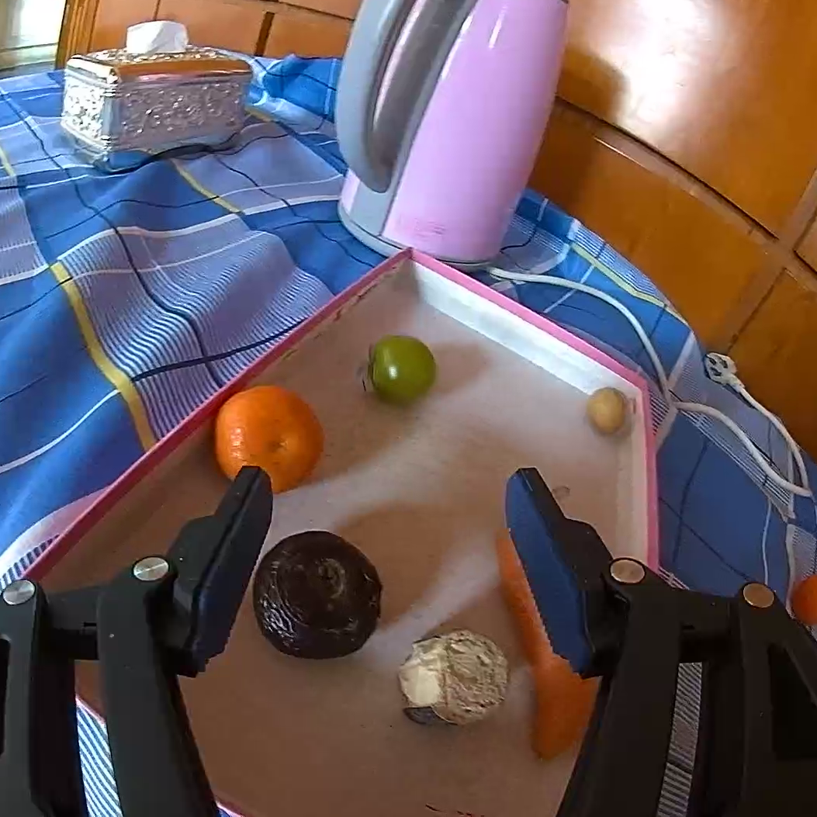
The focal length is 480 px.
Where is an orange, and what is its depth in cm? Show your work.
Location: (268, 430)
Opposite edges: (215, 420), (320, 453)
Size in pixels = sqrt((320 - 215)^2 + (453 - 420)^2) = 110 px
True size: about 3.9 cm
Depth = focal length * true size / size in pixels = 480 * 3.9 / 110 = 17.0 cm
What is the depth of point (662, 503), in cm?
25.0
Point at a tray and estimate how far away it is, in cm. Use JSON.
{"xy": [298, 738], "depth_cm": 10.6}
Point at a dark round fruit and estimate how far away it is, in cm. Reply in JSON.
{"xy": [315, 587], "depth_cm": 12.9}
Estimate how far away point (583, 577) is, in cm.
7.3
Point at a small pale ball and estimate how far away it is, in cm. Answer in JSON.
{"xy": [608, 409], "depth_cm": 26.7}
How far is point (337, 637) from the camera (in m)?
0.120
